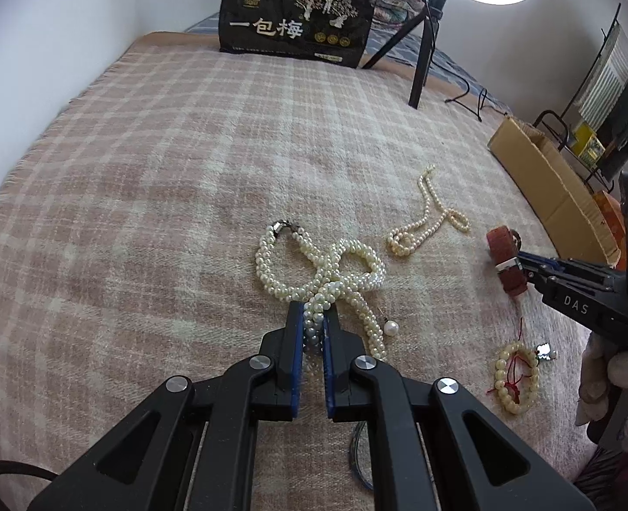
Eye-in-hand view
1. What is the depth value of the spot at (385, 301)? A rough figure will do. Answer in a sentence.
The spot at (385, 301) lies at roughly 6 inches from the camera.
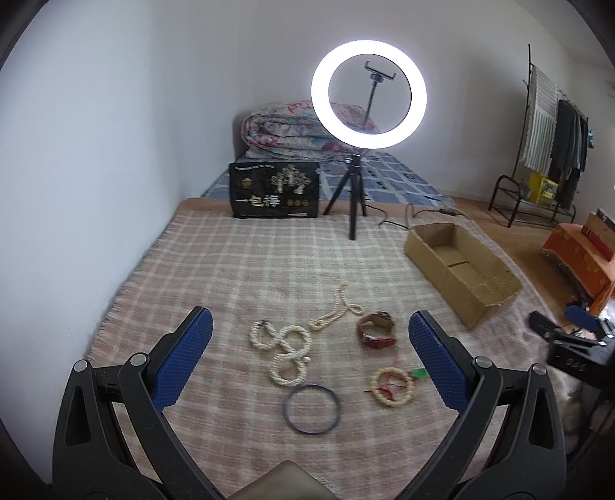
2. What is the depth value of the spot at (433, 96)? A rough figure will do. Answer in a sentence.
The spot at (433, 96) lies at roughly 56 inches from the camera.
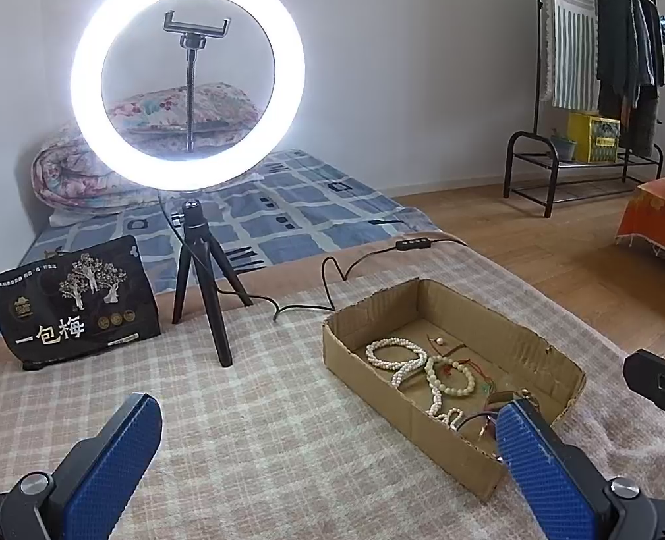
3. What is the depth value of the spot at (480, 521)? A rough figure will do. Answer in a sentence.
The spot at (480, 521) lies at roughly 11 inches from the camera.
